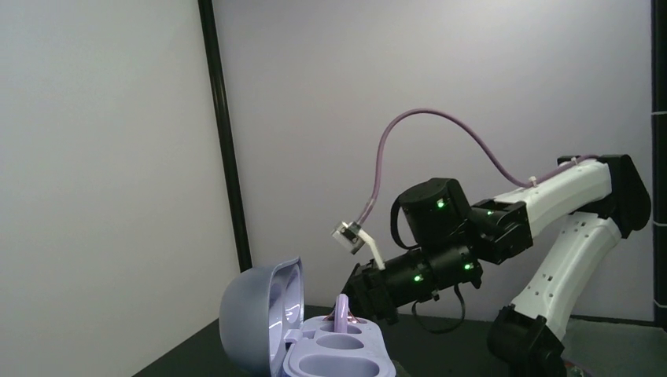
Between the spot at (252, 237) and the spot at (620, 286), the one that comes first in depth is the spot at (620, 286).
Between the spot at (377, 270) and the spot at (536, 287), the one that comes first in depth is the spot at (377, 270).
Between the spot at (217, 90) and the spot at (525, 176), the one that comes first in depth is the spot at (525, 176).
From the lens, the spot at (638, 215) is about 50.5 cm away.
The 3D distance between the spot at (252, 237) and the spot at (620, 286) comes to 93.6 cm.
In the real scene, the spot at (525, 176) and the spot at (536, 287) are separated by 32.1 cm, point to point.
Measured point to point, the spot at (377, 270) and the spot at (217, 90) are 83.6 cm apart.
